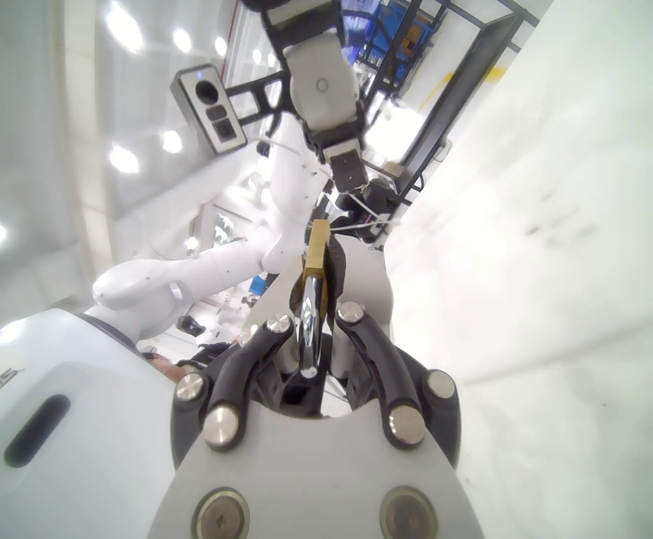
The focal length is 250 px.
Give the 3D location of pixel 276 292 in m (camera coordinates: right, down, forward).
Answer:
(-0.019, 0.014, 0.104)

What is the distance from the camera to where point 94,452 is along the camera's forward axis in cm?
22.2

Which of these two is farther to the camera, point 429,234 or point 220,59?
point 220,59

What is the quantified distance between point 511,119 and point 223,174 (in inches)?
215.96

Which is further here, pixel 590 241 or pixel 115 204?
pixel 115 204

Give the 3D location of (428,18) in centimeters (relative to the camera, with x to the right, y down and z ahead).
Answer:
(151.3, -343.4, 322.9)

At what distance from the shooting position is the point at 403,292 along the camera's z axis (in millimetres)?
387

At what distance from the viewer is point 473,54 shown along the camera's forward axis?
101.4 cm

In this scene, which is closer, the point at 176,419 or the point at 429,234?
the point at 176,419

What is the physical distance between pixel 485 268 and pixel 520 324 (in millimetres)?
72

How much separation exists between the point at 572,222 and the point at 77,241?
4852mm

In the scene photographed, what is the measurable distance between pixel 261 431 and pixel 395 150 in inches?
154.18

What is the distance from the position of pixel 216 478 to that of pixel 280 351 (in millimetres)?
37

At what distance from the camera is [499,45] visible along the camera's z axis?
34.87 inches

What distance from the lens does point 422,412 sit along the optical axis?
6.7 centimetres

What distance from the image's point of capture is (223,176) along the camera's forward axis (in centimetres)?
505.0

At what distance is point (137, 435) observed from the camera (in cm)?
25.4

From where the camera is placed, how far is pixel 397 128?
3482 mm

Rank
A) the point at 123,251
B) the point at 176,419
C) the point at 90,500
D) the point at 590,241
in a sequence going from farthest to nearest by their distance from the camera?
1. the point at 123,251
2. the point at 90,500
3. the point at 590,241
4. the point at 176,419

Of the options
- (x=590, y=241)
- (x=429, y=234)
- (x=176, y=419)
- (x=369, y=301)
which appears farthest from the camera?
(x=429, y=234)

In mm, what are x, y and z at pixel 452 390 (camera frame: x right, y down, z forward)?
(38, 38, 70)

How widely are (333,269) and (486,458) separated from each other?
197 millimetres

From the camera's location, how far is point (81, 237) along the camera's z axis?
11.018 feet
